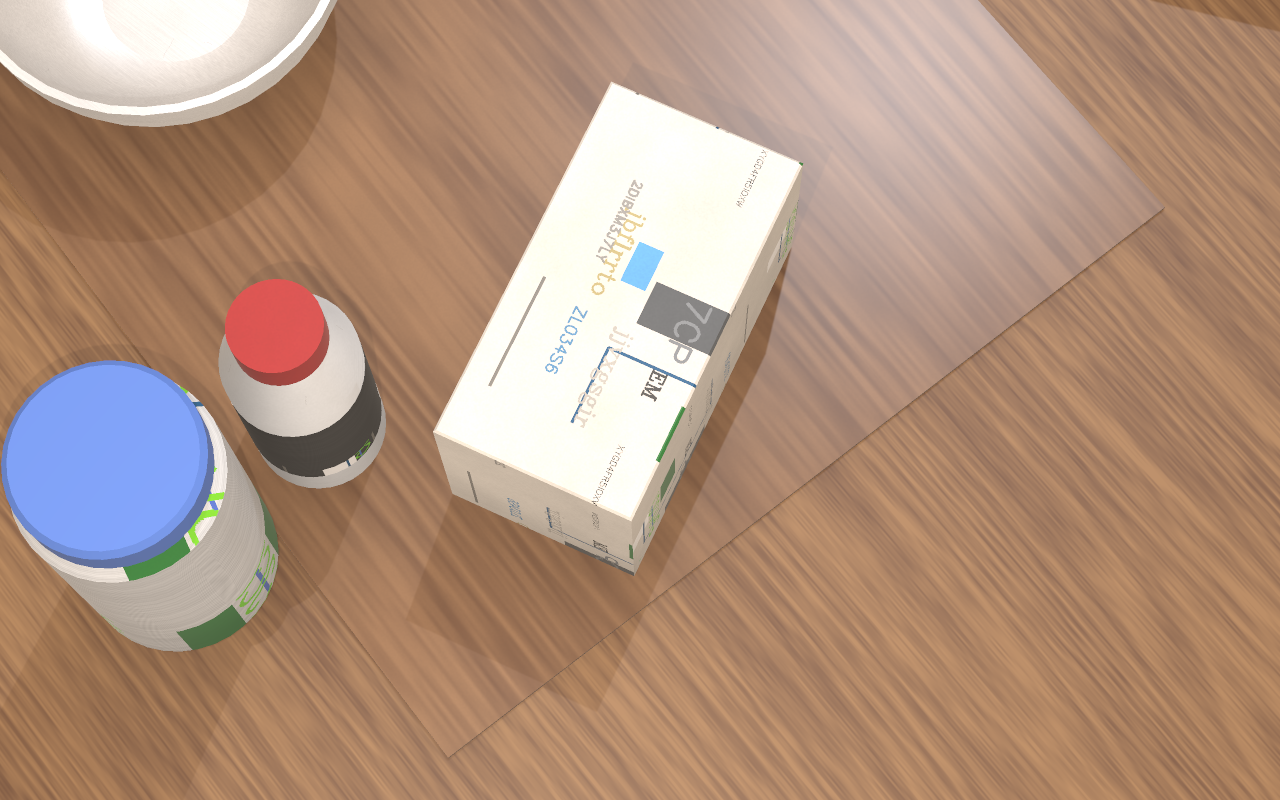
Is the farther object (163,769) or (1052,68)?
(1052,68)

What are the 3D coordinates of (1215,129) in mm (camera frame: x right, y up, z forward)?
(204, 96, 897)

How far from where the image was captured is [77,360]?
0.88 meters

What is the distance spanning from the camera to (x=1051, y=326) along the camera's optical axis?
0.88 m

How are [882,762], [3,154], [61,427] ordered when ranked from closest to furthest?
[61,427], [882,762], [3,154]

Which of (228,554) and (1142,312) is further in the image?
(1142,312)

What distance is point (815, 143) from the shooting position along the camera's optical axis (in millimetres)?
895

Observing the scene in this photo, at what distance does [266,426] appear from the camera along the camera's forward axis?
79.2 centimetres

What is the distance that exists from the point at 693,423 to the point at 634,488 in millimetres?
54

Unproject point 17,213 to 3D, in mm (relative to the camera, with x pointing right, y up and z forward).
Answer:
(-219, 66, 892)

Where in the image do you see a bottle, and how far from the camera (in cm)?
(301, 384), 77.6 cm

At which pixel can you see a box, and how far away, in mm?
(620,328), 794 mm

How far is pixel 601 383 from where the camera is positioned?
0.79 meters

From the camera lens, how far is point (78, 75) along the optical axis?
2.921ft

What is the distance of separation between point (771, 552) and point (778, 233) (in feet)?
0.36

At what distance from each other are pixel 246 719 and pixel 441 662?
67 mm

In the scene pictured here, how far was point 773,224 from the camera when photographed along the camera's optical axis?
2.639ft

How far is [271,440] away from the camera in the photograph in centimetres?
80.8

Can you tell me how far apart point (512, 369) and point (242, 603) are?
0.396 ft
